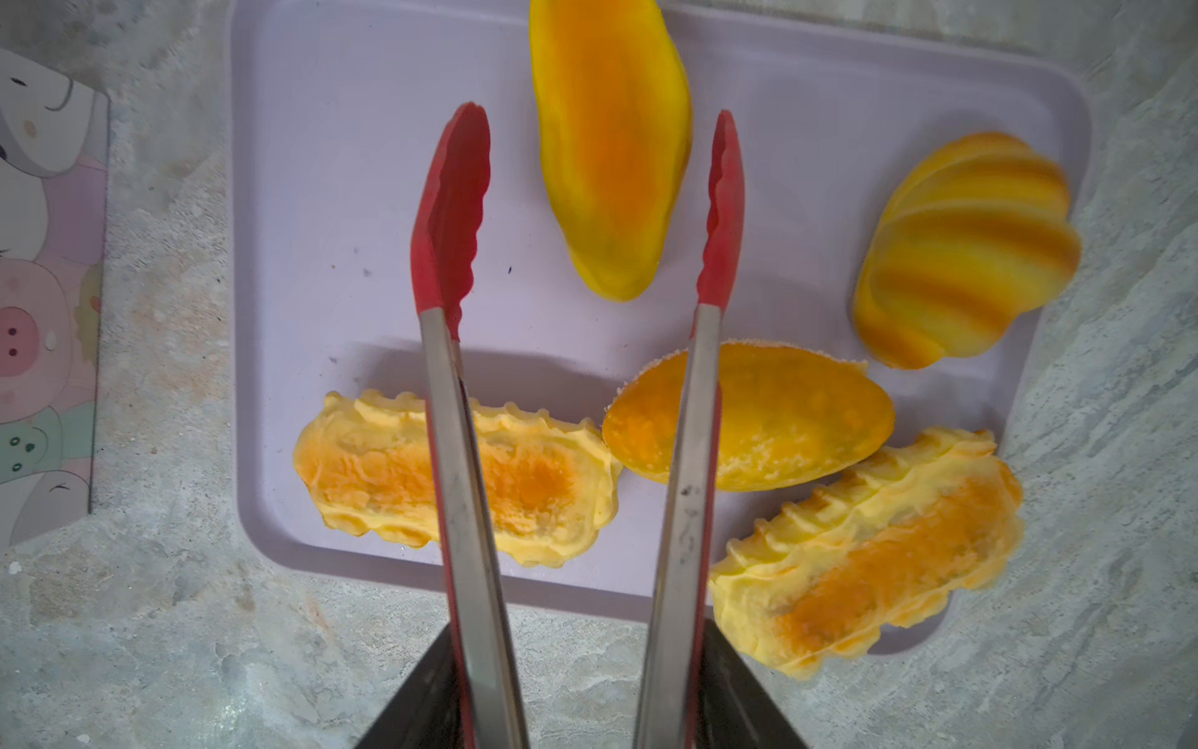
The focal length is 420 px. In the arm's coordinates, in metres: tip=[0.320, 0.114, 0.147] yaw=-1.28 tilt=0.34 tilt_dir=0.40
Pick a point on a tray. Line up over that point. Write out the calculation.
Tray: at (351, 79)
Spot straight below the gripper: (580, 499)
Offset right in the image ≈ -0.106 m
Offset up in the image ≈ 0.177 m
Image right, in the arm's axes = (cos(yaw), sin(yaw)) = (cos(-1.28), sin(-1.28)) = (0.287, -0.958)
Image up, in the arm's axes = (-sin(yaw), cos(yaw)) = (0.958, 0.287)
Move = offset right × image right + offset up × image up = -0.106 × (0.287, -0.958) + 0.177 × (0.958, 0.287) = (0.139, 0.152) m
Target = tip + move = (0.320, 0.114) + (0.139, 0.152) = (0.459, 0.266) m
Length of the move = √(0.139² + 0.152²) = 0.206 m
Lined up to begin with (within 0.02 m)? 0.206 ≥ 0.02, so no
